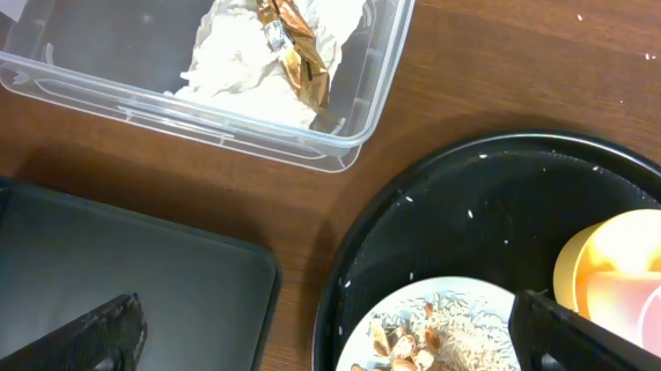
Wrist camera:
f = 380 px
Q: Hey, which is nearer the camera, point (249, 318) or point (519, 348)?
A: Point (519, 348) is closer to the camera.
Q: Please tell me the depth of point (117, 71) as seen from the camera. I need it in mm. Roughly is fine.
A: Maybe 328 millimetres.
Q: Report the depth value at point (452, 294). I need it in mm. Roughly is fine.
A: I'd say 302 millimetres.
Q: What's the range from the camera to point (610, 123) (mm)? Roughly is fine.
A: 335 millimetres from the camera.
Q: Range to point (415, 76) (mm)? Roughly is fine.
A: It's roughly 338 millimetres from the lens.
